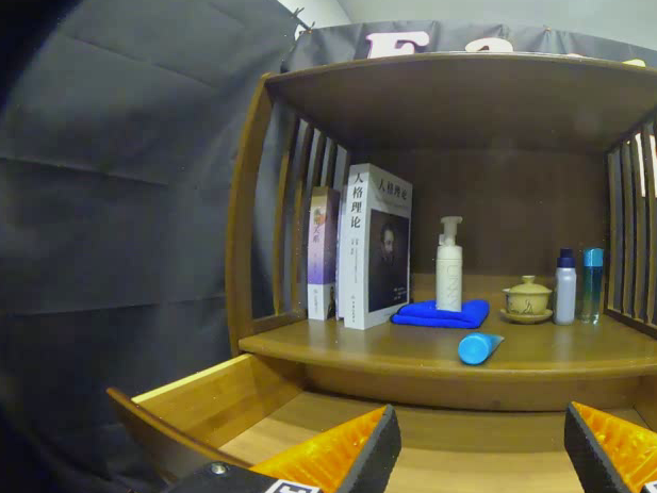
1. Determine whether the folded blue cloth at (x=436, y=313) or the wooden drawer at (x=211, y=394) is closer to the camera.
wooden drawer
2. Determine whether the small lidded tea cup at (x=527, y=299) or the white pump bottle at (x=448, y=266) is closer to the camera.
small lidded tea cup
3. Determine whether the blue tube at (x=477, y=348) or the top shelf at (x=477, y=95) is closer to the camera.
blue tube
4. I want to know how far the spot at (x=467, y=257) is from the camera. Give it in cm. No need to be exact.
65
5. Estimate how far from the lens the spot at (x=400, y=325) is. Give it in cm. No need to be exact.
52
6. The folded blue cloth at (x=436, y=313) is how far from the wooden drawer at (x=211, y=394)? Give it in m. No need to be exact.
0.35
